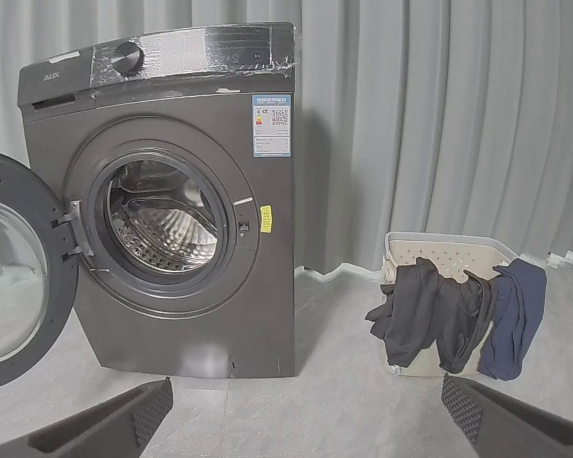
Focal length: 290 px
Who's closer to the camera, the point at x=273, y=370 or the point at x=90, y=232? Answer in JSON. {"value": "point at x=90, y=232"}
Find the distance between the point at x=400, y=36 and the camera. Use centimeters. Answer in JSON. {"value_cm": 87.1}
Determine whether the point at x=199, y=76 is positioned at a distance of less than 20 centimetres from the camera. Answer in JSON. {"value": false}
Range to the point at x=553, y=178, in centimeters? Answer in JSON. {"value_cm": 112.3}
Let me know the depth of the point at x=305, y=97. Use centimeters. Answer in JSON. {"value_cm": 102.9}
